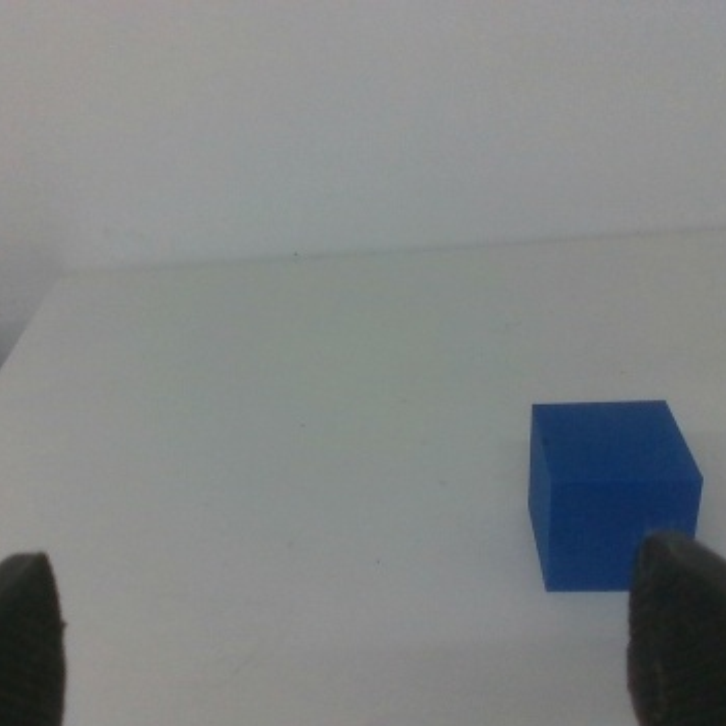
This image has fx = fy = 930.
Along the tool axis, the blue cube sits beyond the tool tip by 17.5 centimeters.
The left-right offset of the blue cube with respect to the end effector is 9.3 centimeters right.
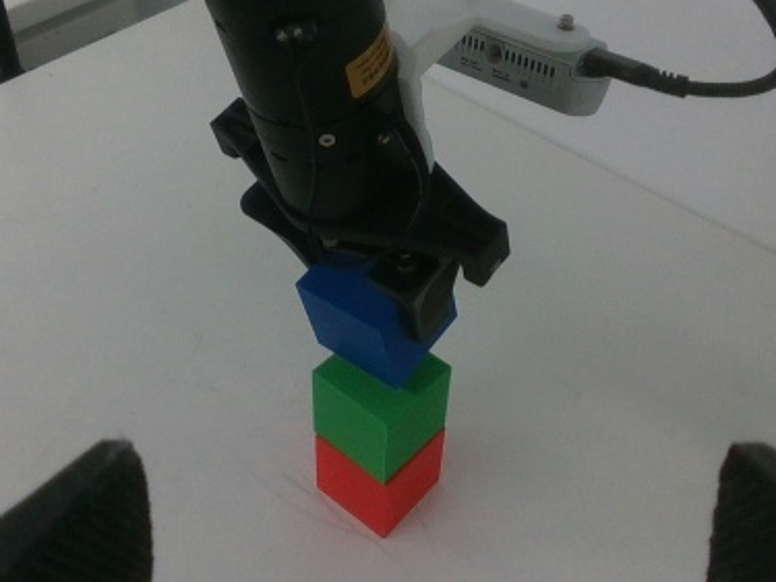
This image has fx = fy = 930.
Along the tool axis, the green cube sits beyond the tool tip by 29.2 centimeters.
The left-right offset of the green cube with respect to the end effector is 1.1 centimeters left.
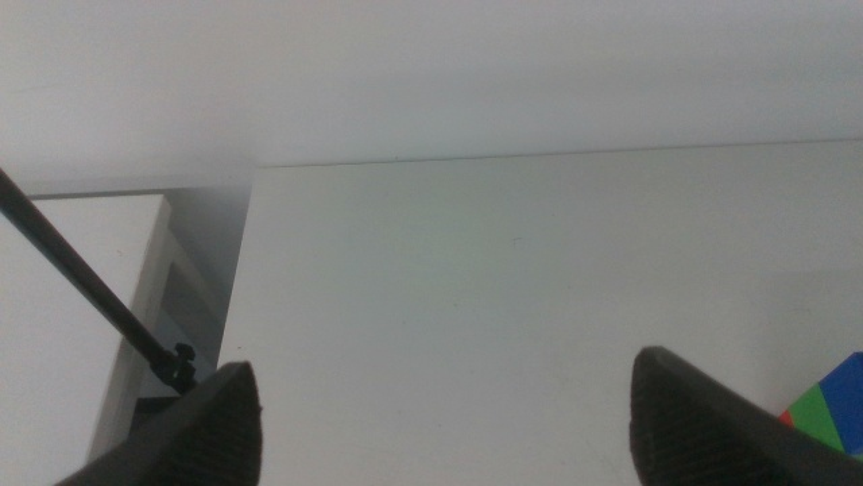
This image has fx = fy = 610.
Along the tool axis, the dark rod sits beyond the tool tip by 28.5 centimeters.
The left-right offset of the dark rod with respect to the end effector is 27.3 centimeters left.
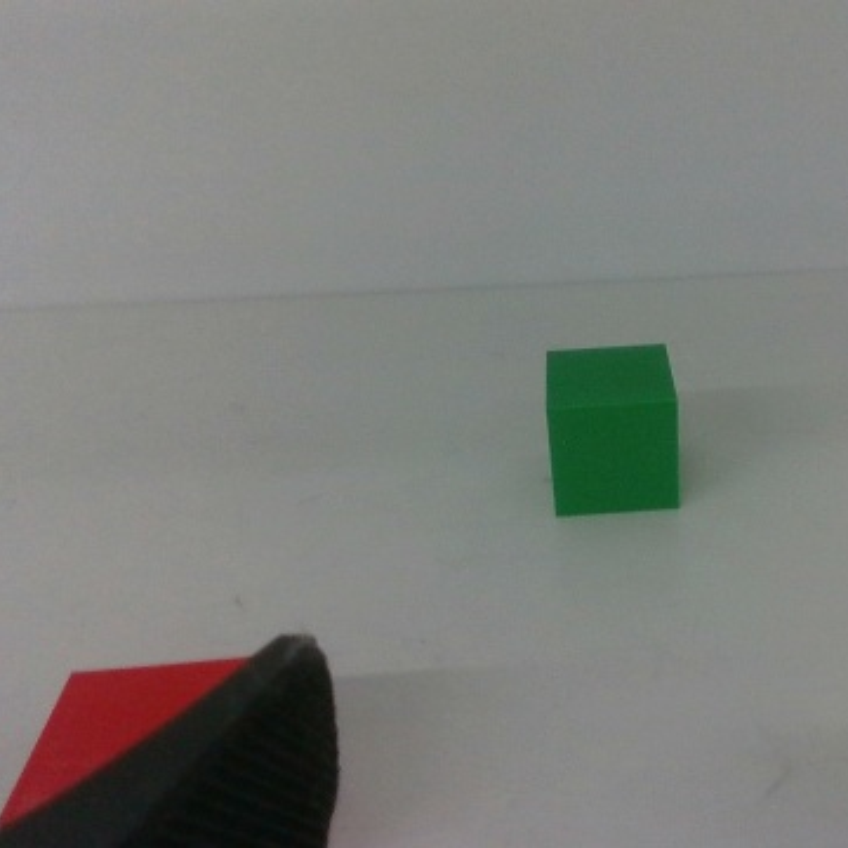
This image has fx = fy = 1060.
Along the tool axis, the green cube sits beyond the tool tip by 28.2 centimeters.
